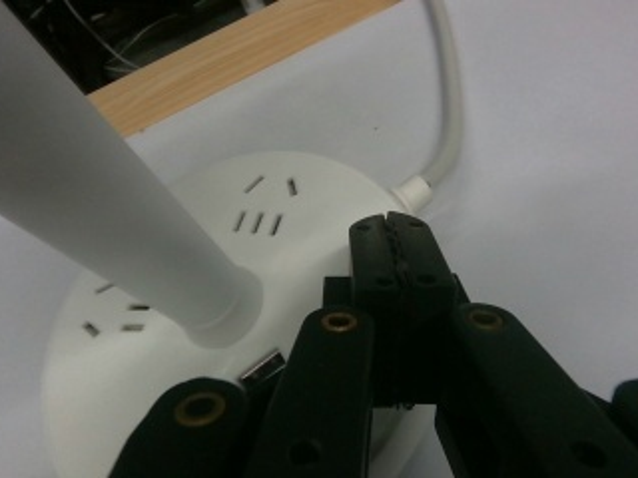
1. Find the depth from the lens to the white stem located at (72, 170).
2.8 inches
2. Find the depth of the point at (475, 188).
6.0 inches
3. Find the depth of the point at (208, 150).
8.2 inches
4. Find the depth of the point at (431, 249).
3.5 inches
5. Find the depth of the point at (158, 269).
3.6 inches
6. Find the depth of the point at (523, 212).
5.6 inches
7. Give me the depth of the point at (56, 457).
4.5 inches
